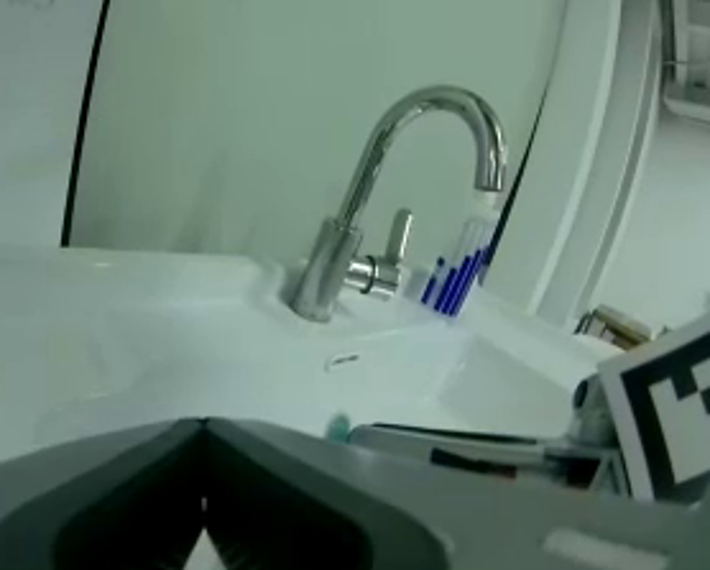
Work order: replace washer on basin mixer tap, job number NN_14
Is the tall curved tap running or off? Off
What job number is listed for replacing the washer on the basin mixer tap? The job number listed is NN_14.
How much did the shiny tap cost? Can't tell from a photo.
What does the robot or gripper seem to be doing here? It seems to be working at a bathroom-style sink, though the exact task isn't clear.
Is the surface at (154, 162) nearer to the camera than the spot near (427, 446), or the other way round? the spot near (427, 446)
